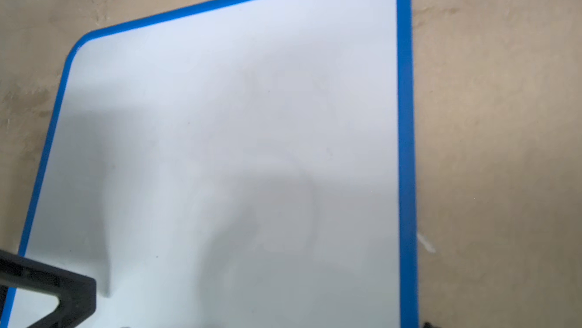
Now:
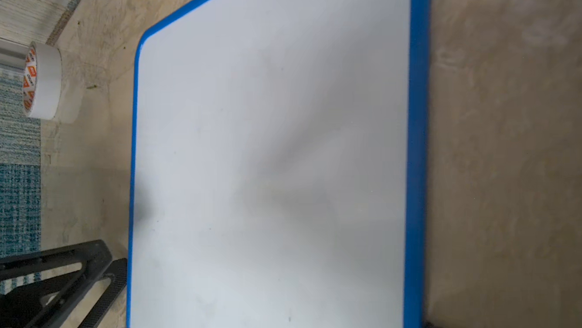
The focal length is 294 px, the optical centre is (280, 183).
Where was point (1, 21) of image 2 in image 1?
out of view
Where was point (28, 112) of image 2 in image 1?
out of view
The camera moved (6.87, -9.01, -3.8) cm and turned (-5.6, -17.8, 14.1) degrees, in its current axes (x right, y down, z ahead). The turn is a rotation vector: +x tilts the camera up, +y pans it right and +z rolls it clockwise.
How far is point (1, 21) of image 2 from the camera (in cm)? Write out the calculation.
Same point in image 1: out of view, so can't triangulate
Estimated depth ≈ 42.3 cm
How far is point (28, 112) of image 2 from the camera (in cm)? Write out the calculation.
Same point in image 1: out of view, so can't triangulate
Estimated depth ≈ 39.0 cm
